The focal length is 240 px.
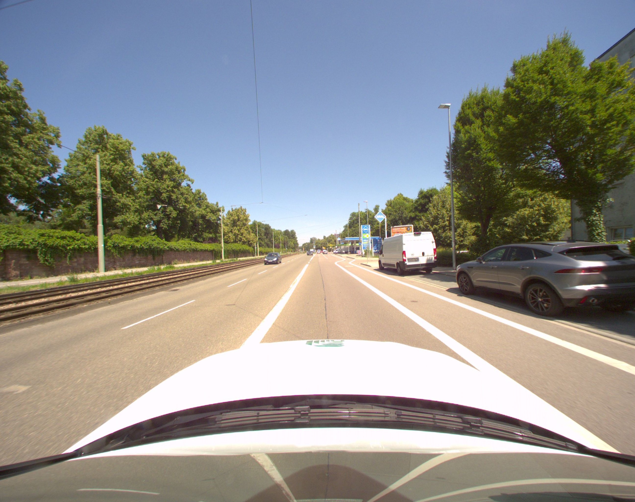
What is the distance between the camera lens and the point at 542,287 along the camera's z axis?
5.30 m

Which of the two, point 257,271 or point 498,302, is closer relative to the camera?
point 498,302

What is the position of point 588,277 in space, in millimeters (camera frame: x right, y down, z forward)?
(5219, 544, 4659)

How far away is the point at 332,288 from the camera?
9.18 meters

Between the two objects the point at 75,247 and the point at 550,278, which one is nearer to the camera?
the point at 550,278

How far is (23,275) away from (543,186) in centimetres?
2901

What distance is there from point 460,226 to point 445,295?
78.6ft

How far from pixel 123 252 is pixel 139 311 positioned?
874 inches

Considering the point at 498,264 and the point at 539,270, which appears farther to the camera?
the point at 498,264

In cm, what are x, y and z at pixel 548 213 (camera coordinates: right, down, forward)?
(2277, -360, 2389)

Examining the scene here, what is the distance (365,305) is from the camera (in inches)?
253

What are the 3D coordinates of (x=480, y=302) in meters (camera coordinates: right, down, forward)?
(4.41, 1.45, 6.61)

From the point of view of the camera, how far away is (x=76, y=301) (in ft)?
30.2

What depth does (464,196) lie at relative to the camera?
15.8 metres

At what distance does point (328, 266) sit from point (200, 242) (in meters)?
35.8

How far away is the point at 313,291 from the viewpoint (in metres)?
8.93

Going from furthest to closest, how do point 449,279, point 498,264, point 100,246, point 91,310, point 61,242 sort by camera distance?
point 100,246 → point 61,242 → point 449,279 → point 91,310 → point 498,264

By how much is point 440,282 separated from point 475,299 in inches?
141

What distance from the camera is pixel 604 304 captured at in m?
5.48

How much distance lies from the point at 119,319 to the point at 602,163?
15.4 meters

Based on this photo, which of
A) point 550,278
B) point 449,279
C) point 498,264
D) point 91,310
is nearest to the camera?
point 550,278

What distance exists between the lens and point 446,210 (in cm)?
2752

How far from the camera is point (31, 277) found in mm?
15822
